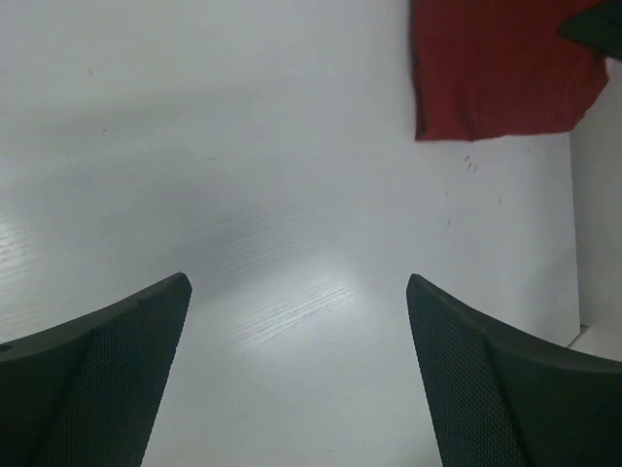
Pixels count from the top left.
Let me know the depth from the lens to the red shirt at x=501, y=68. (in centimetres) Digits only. 38.3
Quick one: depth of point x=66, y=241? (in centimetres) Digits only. 25.0
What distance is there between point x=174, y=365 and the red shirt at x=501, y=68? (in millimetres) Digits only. 413
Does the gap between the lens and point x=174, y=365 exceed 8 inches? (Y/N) Y.
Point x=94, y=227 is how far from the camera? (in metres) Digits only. 0.258
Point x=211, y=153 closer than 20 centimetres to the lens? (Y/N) N.
